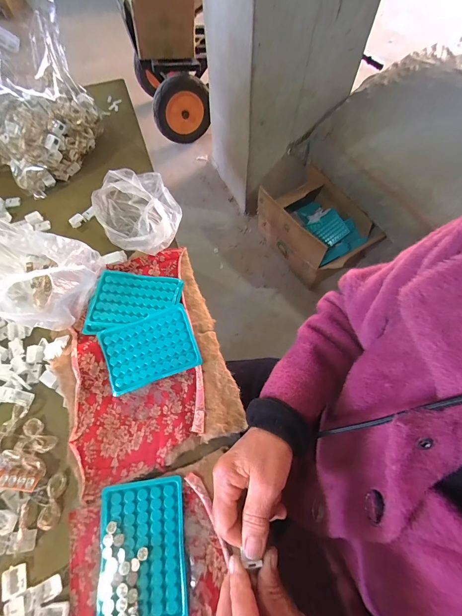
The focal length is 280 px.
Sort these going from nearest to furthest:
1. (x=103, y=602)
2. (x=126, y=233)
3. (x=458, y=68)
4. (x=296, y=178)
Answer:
1. (x=103, y=602)
2. (x=126, y=233)
3. (x=458, y=68)
4. (x=296, y=178)

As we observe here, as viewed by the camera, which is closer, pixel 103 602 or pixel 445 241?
pixel 445 241

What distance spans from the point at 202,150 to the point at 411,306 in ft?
5.864

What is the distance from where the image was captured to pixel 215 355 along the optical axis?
0.410 meters

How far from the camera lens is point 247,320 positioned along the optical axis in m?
1.206

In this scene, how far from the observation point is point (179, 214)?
48.6 centimetres

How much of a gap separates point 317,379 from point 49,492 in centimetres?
34.9

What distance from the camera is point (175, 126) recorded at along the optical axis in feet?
5.201

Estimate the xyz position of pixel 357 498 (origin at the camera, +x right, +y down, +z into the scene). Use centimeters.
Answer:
(13.5, 20.2, 29.9)

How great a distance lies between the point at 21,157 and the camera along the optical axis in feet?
1.725

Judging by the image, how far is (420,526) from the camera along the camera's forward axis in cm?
23.8

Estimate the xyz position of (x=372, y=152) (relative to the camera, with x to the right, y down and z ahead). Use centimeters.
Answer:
(45.2, -49.7, 89.6)

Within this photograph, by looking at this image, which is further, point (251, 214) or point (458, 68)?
point (251, 214)

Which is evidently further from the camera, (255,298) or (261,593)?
(255,298)

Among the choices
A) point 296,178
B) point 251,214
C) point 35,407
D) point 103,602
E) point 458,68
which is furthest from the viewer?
point 251,214

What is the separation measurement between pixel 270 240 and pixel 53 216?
93.0cm

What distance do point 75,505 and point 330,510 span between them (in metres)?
0.305

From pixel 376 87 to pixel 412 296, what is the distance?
1079mm

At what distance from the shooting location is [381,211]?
0.934 m

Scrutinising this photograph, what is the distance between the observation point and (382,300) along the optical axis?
28.8 centimetres

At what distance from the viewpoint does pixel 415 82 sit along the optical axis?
0.867m

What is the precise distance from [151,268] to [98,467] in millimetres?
299

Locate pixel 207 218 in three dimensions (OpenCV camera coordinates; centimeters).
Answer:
(-12.3, -47.9, 150.1)
